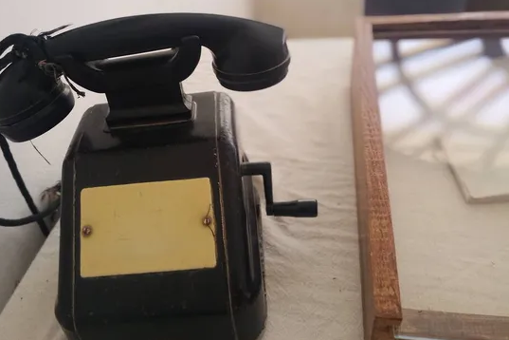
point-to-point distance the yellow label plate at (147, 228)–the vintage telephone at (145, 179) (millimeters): 39
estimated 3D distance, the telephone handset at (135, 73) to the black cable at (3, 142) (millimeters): 134
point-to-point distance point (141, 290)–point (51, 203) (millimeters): 231
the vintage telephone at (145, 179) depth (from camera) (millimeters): 666
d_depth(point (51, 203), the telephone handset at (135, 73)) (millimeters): 176
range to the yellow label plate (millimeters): 654
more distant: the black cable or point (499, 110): point (499, 110)
